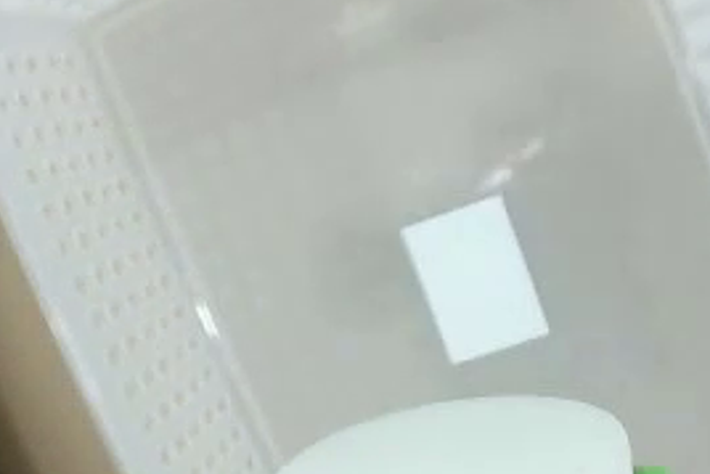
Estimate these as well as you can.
Query: Grasp planning: width of the small white label, in centimetres?
Result: 4
Query: What's the depth to the small white label, in centimetres?
Result: 32
